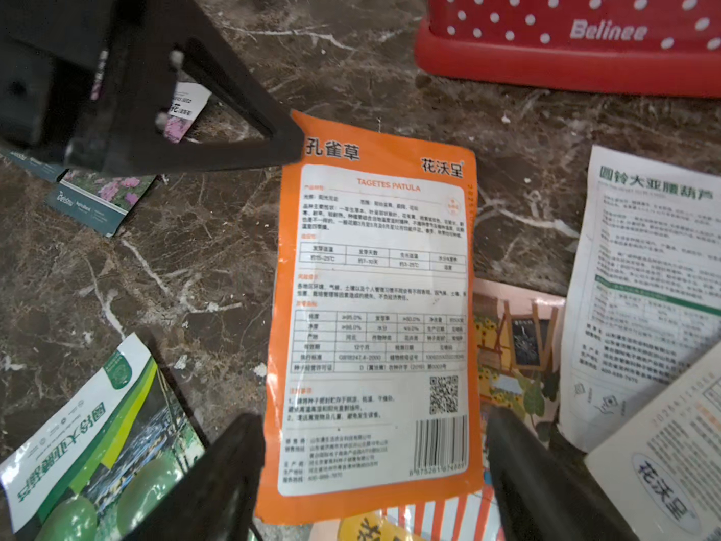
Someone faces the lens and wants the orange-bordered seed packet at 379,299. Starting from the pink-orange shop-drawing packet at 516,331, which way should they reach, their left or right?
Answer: right
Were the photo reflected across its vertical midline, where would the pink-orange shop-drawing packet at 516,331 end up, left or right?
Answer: left
